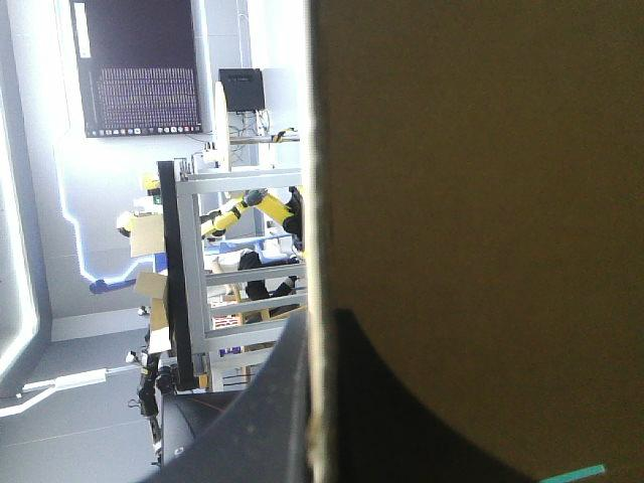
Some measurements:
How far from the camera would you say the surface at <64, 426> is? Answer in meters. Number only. 3.65
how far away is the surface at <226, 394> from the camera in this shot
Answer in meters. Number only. 1.82
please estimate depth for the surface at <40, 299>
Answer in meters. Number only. 5.06
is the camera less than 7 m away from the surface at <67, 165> Yes.
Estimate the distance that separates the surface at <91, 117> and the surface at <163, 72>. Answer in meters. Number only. 0.85
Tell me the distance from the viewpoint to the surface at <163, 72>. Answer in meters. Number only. 5.19
